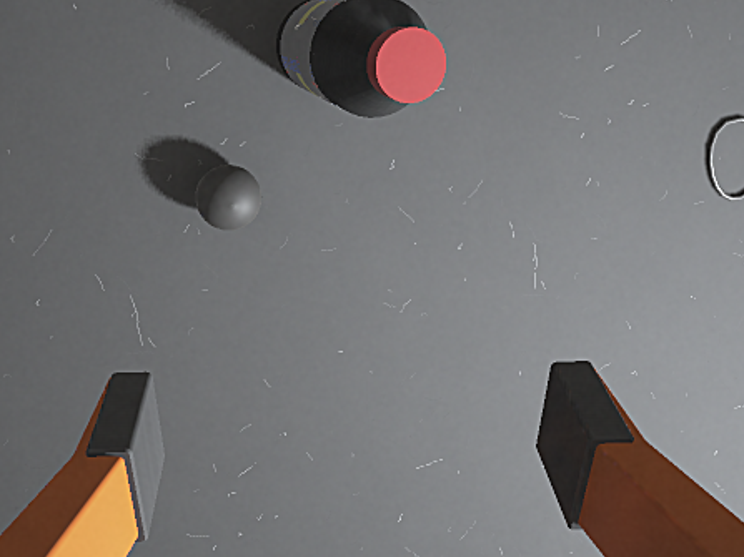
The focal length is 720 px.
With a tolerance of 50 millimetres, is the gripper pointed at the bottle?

Yep.

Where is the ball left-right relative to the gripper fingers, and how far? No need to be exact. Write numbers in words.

Left: fifty millimetres.

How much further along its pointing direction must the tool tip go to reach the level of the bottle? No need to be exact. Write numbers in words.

One hundred eighty-eight millimetres.

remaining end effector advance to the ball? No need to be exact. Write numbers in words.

Two hundred fifty-eight millimetres.

